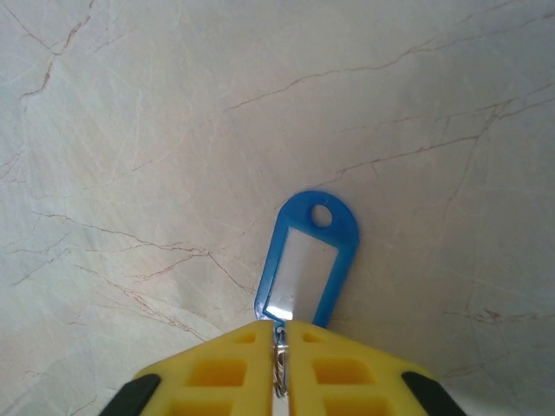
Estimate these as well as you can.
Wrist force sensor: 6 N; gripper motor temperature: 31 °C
### Could you work out the distance between the marble table located at (x=129, y=129) and the spot at (x=179, y=323)?
7.3 cm

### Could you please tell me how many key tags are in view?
There is one key tag in view.

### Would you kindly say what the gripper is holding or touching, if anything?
The gripper appears to be holding a small silver metal chain or ring between its yellow fingers.

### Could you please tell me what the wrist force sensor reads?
The wrist force sensor reads 6 N.

### Please tell me the depth of the spot at (x=277, y=250) as seen from the camera.
9.5 cm

### How much more remote from the camera is the marble table located at (x=129, y=129) than the blue key tag located at (x=308, y=260)?
2.1 cm

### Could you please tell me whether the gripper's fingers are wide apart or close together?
The gripper's fingers are close together, with only a narrow gap between them.

